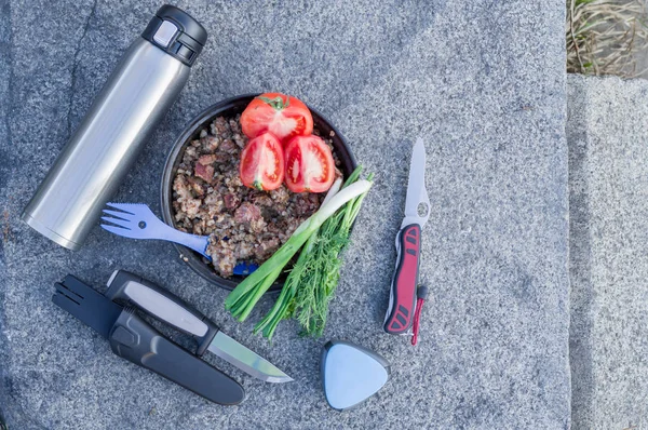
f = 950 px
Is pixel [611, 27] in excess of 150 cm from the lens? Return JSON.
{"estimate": false}
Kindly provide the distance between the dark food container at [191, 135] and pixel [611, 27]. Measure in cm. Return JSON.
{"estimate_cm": 57.0}
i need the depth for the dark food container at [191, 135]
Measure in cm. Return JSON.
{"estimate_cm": 91.1}
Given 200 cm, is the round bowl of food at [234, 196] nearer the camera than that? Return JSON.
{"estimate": true}
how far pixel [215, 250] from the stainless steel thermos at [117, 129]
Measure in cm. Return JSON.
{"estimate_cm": 15.1}
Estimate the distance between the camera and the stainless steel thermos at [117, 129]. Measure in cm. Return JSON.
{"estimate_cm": 91.4}
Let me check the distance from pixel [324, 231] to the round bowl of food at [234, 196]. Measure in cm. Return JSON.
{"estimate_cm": 9.3}
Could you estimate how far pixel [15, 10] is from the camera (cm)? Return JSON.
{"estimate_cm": 97.9}
